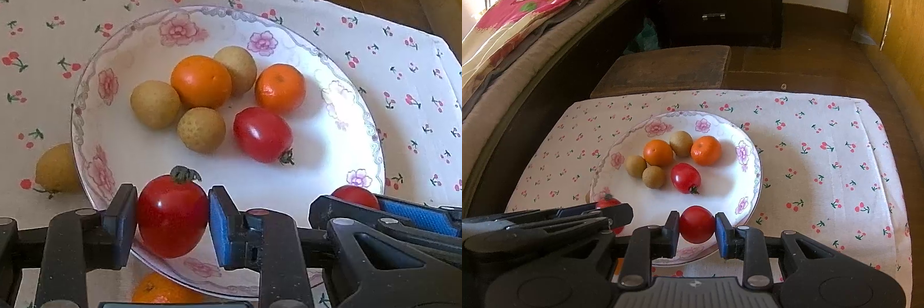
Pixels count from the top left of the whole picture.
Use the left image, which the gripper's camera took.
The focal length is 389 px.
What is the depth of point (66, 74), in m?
0.240
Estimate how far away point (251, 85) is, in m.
0.241
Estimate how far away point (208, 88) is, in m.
0.218
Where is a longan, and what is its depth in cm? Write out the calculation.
Position in the image: (56, 170)
Opposite edges: (49, 149), (60, 193)
Apparent size = √((60 - 49)² + (193 - 149)²) = 45 px
Actual size ≈ 2.3 cm
Depth = focal length × actual size / apparent size = 389 × 2.3 / 45 = 19.9 cm
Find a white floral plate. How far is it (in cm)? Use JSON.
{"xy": [344, 87], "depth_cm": 24.4}
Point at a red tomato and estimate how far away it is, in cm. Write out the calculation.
Position in the image: (262, 134)
Opposite edges: (233, 121), (289, 149)
Apparent size = √((289 - 233)² + (149 - 121)²) = 63 px
Actual size ≈ 3.6 cm
Depth = focal length × actual size / apparent size = 389 × 3.6 / 63 = 22.2 cm
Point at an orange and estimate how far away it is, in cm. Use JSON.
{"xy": [160, 289], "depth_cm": 15.6}
